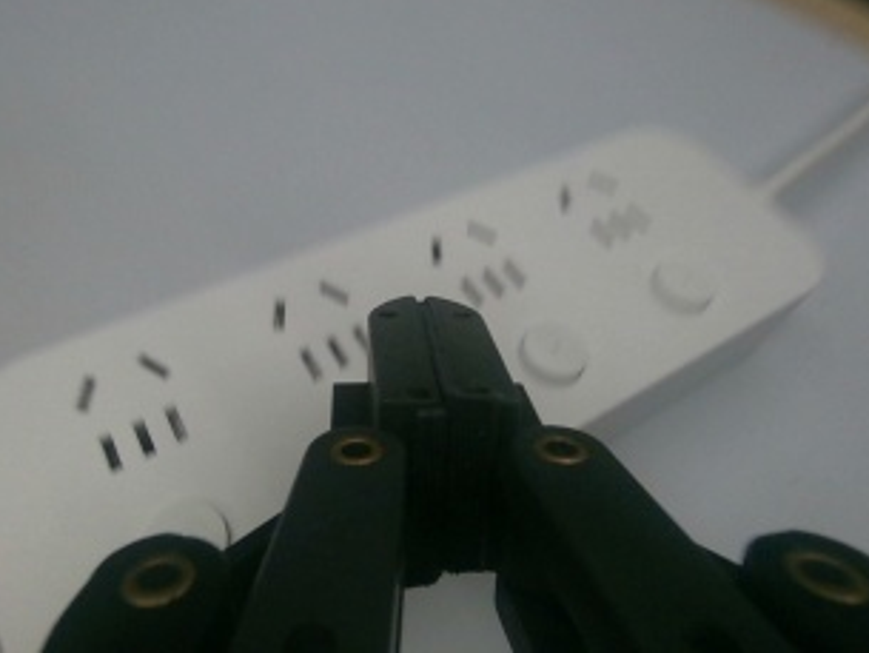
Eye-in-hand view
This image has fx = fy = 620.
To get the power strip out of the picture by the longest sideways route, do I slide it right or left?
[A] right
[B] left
B
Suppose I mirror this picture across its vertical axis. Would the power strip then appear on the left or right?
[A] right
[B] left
B
